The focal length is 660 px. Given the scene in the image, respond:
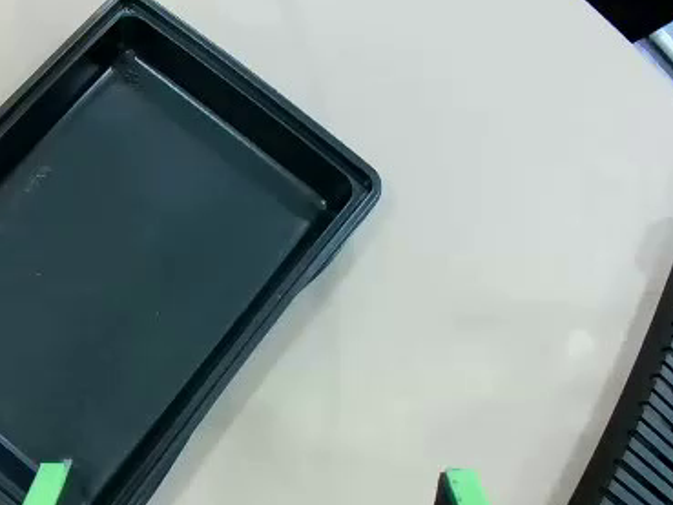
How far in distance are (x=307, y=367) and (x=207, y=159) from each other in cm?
9.8

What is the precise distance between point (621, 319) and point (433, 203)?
0.394 ft

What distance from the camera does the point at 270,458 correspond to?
0.254 m

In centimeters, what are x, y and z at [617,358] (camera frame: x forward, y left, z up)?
(31.4, -14.6, -5.2)

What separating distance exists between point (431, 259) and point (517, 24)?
0.500 feet

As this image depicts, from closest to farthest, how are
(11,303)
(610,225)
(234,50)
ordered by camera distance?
(11,303), (234,50), (610,225)

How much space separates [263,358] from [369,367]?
46 mm

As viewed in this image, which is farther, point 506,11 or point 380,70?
point 506,11

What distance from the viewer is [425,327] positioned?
0.286 m

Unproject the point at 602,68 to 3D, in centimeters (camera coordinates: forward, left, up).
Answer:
(35.6, -16.0, 11.0)

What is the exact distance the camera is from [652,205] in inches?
13.52

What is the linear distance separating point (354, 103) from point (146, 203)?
10.8cm

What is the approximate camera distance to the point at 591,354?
30.9cm

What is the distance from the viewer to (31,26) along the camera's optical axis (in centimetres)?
26.6

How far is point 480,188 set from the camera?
1.019ft

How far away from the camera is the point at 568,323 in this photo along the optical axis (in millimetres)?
309

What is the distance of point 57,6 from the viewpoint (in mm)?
272

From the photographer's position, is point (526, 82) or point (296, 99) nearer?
point (296, 99)

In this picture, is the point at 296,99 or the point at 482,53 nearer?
the point at 296,99

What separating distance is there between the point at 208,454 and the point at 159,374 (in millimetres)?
38

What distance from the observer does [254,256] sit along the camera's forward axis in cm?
26.9

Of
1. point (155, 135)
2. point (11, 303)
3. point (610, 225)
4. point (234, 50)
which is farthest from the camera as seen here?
point (610, 225)

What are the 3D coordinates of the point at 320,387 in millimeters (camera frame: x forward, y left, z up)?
(267, 6, -56)
